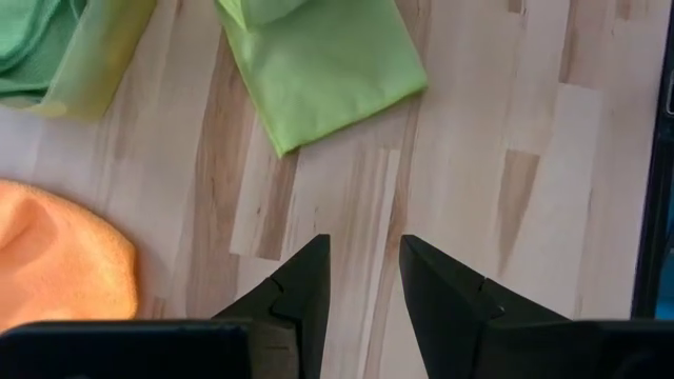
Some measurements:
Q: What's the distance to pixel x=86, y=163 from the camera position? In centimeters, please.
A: 29.5 cm
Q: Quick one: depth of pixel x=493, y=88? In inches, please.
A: 12.1 in
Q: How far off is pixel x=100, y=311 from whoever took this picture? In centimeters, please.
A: 28.4 cm
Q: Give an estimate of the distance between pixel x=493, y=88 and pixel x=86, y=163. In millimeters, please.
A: 367 mm
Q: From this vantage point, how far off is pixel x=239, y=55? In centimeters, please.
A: 30.1 cm
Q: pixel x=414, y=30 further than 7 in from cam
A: yes
